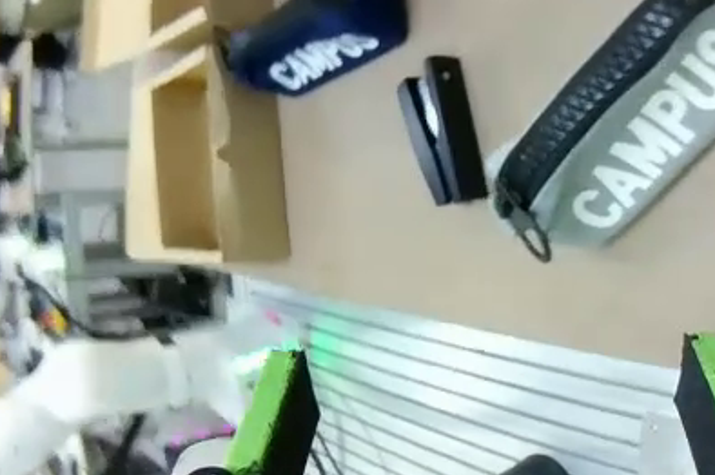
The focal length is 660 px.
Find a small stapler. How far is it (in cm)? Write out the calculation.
Position in the image: (432, 100)
Opposite edges: (424, 60), (457, 201)
Size in the image = √((457 − 424)² + (201 − 60)²) = 145 px
Physical size ≈ 11.5 cm
Depth = focal length × physical size / size in the image = 660 × 11.5 / 145 = 52.3 cm
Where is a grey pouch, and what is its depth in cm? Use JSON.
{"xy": [706, 40], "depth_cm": 34.1}
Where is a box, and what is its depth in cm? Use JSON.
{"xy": [198, 227], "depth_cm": 84.0}
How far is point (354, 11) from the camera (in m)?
0.533
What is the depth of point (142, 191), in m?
0.849
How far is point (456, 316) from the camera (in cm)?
55.5
